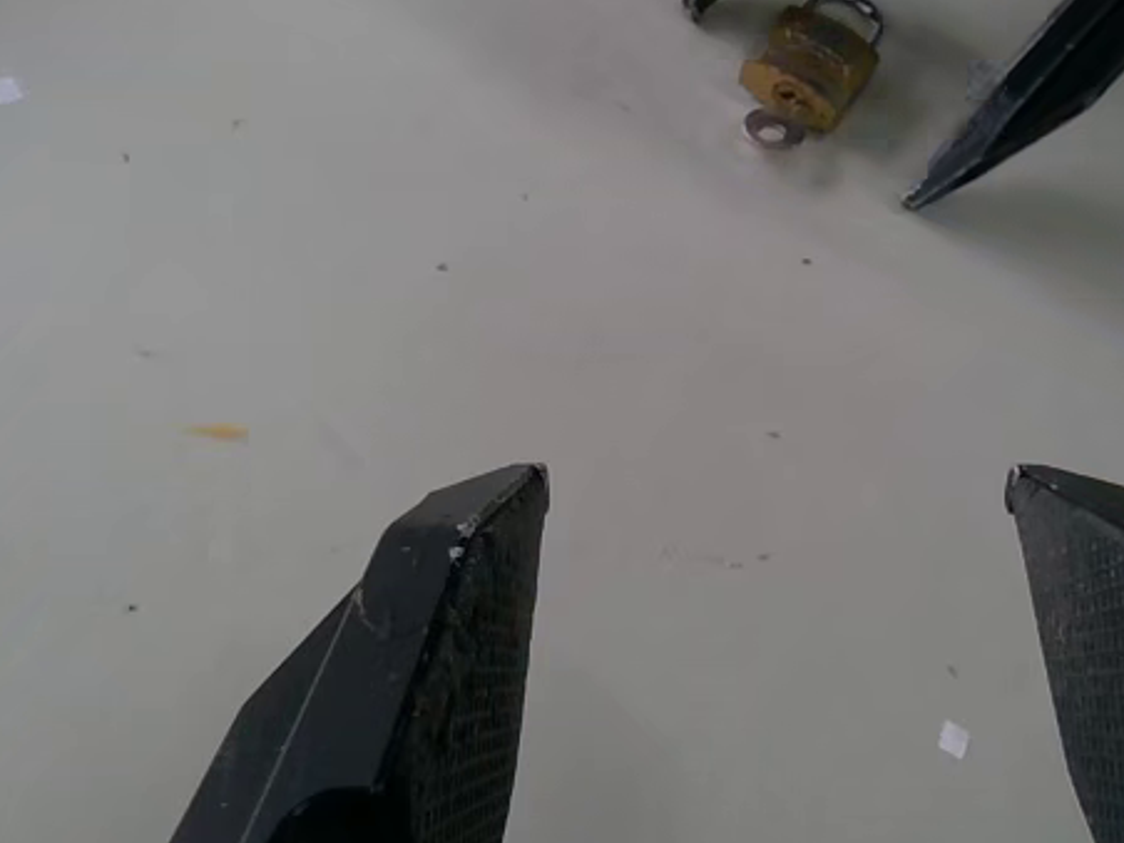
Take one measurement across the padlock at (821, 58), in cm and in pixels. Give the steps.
True size: about 2.4 cm
Opposite edges: (775, 25), (862, 87)
Size in pixels = sqrt((862 - 775)^2 + (87 - 25)^2) = 107 px
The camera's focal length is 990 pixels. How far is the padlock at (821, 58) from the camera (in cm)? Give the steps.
Depth = focal length * true size / size in pixels = 990 * 2.4 / 107 = 22.2 cm
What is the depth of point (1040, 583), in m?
0.097
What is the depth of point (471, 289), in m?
0.179
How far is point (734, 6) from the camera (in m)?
0.235
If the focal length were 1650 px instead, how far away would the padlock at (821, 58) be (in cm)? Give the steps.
Depth = focal length * true size / size in pixels = 1650 * 2.4 / 107 = 37.0 cm
